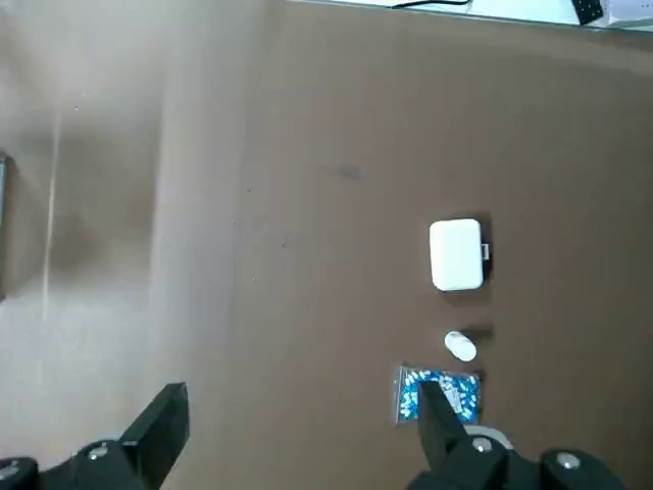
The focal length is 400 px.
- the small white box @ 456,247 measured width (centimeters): 8
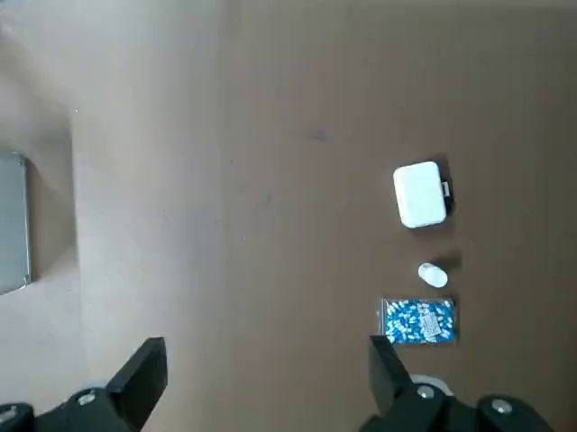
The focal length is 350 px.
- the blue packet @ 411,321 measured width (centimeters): 8
